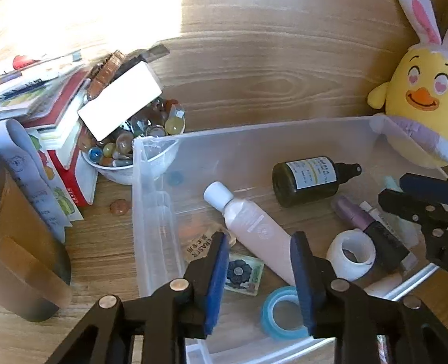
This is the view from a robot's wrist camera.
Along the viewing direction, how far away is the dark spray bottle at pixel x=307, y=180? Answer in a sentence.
From the viewpoint of this photo, the dark spray bottle at pixel x=307, y=180 is 7.7 in away.
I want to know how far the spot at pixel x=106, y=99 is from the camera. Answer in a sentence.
Seen from the camera, the spot at pixel x=106, y=99 lies at a depth of 7.0 in.
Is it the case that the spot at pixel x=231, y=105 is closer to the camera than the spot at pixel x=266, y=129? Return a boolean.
false
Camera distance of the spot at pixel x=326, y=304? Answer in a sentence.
From the lens, the spot at pixel x=326, y=304 is about 2.6 in away.
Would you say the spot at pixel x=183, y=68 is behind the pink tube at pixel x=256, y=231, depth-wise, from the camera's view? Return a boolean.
true
